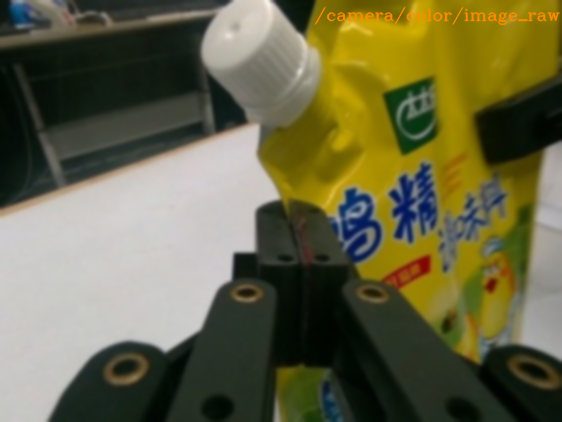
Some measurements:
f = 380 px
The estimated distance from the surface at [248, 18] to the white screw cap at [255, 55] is 10 mm.
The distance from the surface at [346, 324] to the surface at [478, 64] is 121 mm.
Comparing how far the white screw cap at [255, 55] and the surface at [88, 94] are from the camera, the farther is the surface at [88, 94].
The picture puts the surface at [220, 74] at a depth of 91 mm.
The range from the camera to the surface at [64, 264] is 325 mm.
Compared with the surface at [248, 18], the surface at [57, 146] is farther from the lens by 1425 mm.
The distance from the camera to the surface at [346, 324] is 70 mm.
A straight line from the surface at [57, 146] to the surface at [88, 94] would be 257 mm long.
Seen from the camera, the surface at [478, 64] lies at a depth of 145 mm.
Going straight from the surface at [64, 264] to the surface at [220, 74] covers 306 mm.
